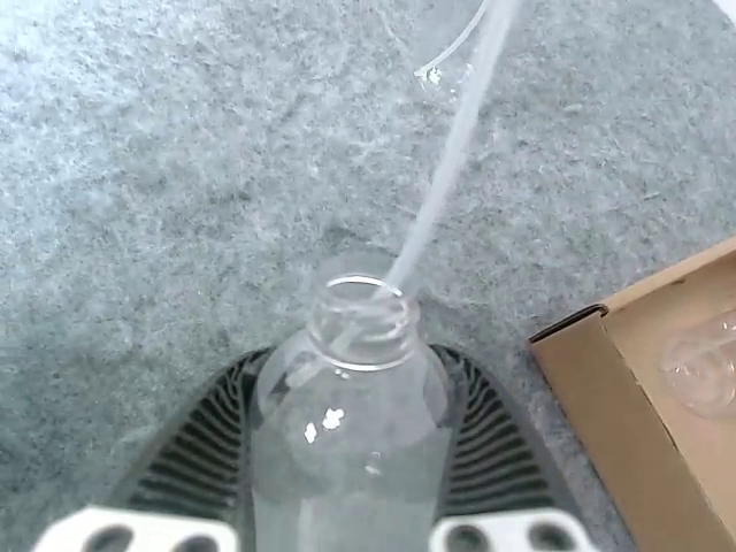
**depth of the point at [659, 377]
I need it in inches. Leave out the unit.**
9.2

**Compute the norm of the vector from the point at [706, 232] to the point at [576, 37]. I need it in inches. Leave out the unit.**
5.3

**How far away does the point at [171, 519] sit from the point where this was shot? I need it in inches. Leave out the unit.**
3.0

**closer to camera: the point at [576, 37] or the point at [589, 232]?**
point at [589, 232]

**Does the point at [153, 313] lie farther from the camera than the point at [491, 200]? (Y/N)**
N.

**depth from camera for the point at [706, 232]
I need it in inches. Leave out the unit.**
10.7

